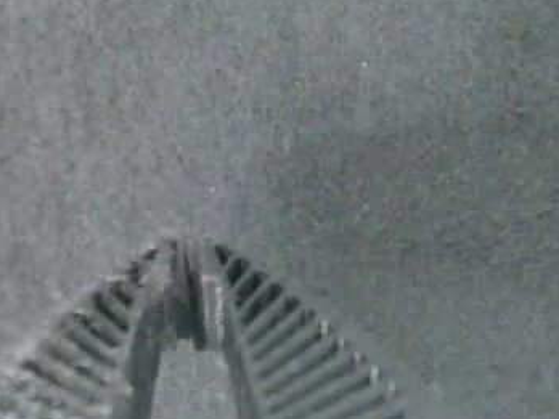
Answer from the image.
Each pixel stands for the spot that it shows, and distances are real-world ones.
Between the point at (x=29, y=130) and the point at (x=309, y=350), the distance is 8.4cm.
The camera depth at the point at (x=174, y=87) is 15.3cm.
Of the point at (x=521, y=145) and the point at (x=280, y=321), the more distant from the viewpoint is the point at (x=521, y=145).
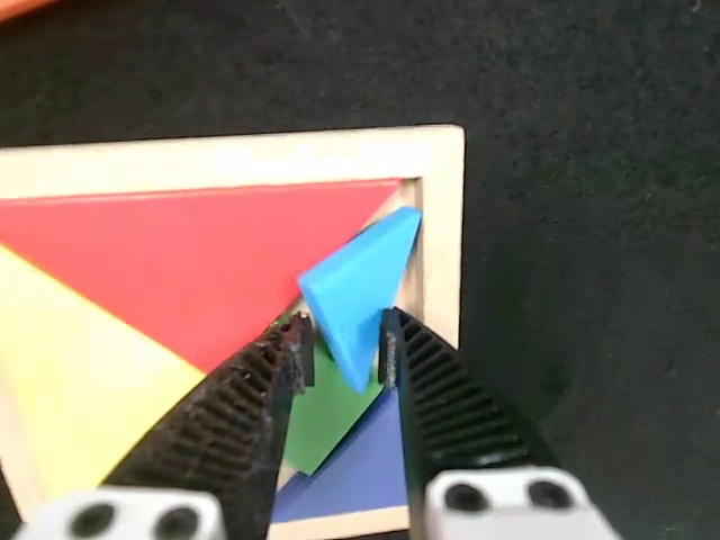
Between the point at (x=206, y=45) and the point at (x=479, y=142), the distance is 7.2cm.
The camera depth at the point at (x=479, y=142) is 13.6cm.
Of the point at (x=206, y=45) and the point at (x=624, y=269), the more distant from the viewpoint is the point at (x=624, y=269).
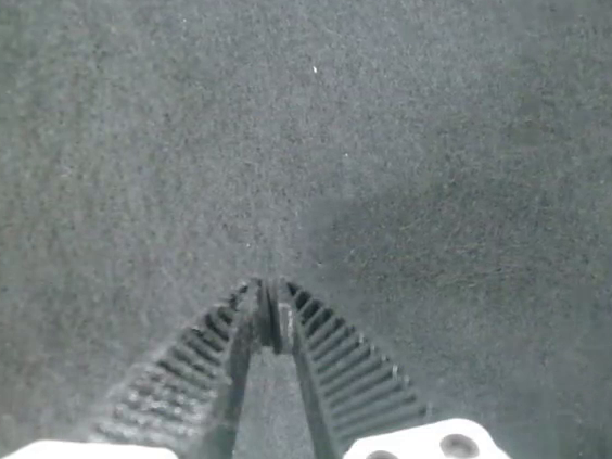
Between the point at (x=139, y=88) and the point at (x=163, y=429), the distance is 11.0cm.
The camera depth at the point at (x=163, y=429) is 8.2cm.
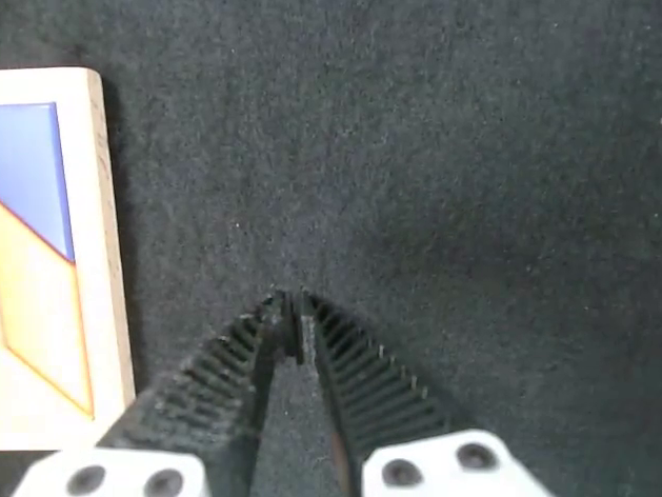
Between the point at (x=226, y=12) and the point at (x=247, y=289), the distance is 8.6cm.
The camera depth at the point at (x=539, y=98) is 14.5cm.
